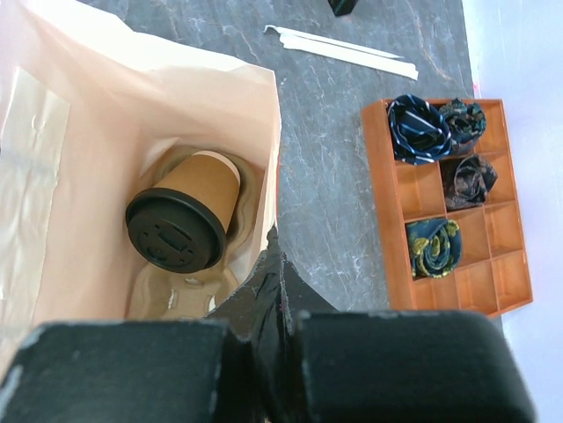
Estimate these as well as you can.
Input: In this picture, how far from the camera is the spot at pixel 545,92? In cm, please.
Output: It's about 53.2 cm away.
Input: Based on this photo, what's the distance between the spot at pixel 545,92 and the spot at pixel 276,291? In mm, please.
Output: Around 636 mm, point to point.
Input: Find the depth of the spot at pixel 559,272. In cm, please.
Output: The camera is 53.7 cm from the spot at pixel 559,272.
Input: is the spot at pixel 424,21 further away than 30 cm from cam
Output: Yes.
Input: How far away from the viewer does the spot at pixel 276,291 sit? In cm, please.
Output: Its depth is about 9.9 cm.
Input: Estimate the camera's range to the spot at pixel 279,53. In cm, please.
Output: That's 46.9 cm.
